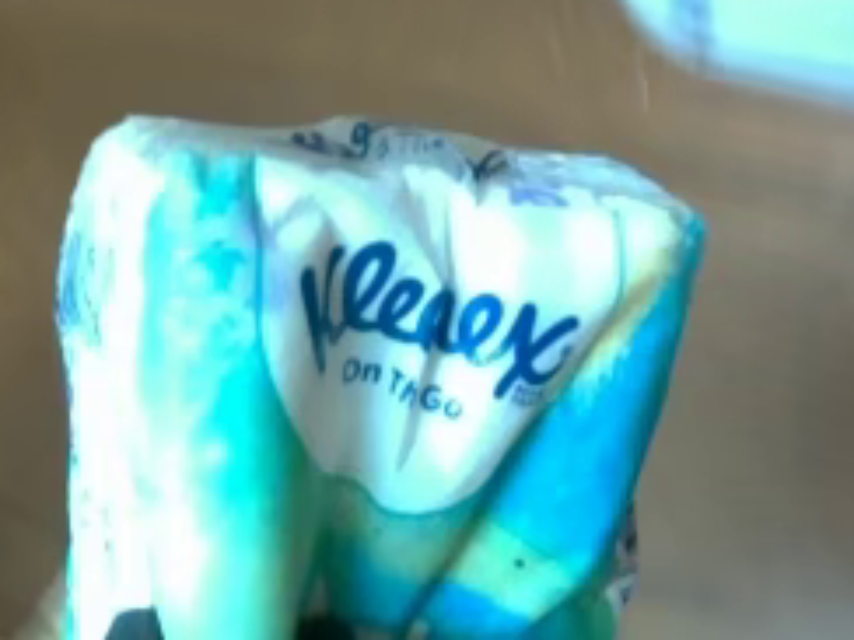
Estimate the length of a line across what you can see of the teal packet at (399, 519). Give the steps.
Real size ≈ 4.9 cm
Opposite edges: (71, 467), (631, 557)
Apparent size = √((631 − 71)² + (557 − 467)²) = 567 px
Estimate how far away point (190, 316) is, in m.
0.082
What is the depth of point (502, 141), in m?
0.290
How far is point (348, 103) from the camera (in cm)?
32.2
